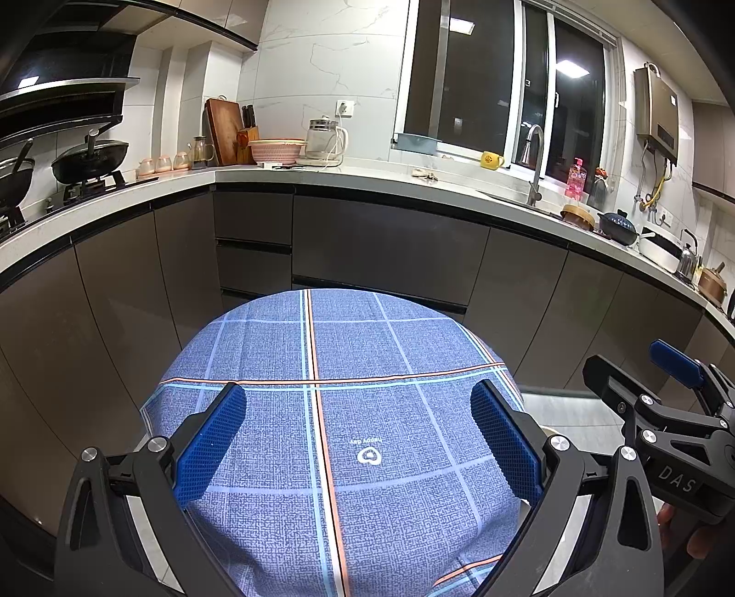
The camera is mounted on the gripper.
I'm checking: the spot at pixel 207,126 further than 0.55 m from the camera?
A. No B. Yes
Answer: B
How far are the spot at pixel 565,141 and the spot at pixel 215,444 from each other?
A. 1.926 m B. 4.057 m C. 8.543 m
Answer: A
Work out how far the spot at pixel 330,471 is from the camera's viewpoint.
A. 0.144 m B. 0.271 m
Answer: B
